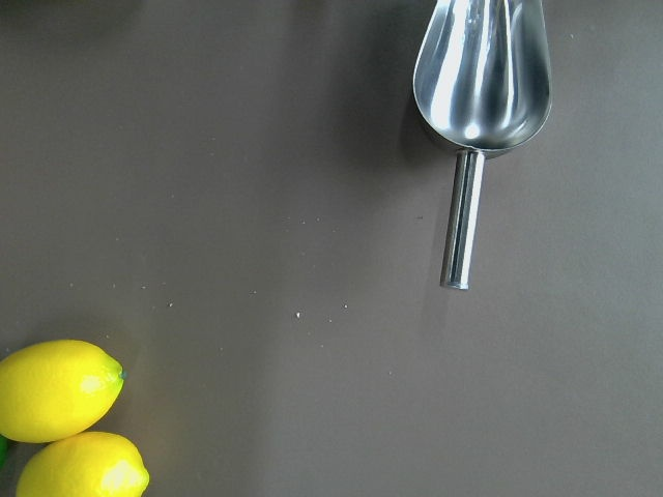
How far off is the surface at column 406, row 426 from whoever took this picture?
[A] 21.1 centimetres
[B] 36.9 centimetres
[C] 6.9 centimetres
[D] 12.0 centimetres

B

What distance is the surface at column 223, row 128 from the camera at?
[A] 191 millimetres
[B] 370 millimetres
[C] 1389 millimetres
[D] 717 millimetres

B

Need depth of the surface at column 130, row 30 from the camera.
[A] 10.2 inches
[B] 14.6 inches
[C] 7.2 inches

B

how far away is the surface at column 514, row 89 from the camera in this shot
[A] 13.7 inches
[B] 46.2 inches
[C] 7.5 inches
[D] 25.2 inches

A

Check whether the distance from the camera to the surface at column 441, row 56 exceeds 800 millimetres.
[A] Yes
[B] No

B

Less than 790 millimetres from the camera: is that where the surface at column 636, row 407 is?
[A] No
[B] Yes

B

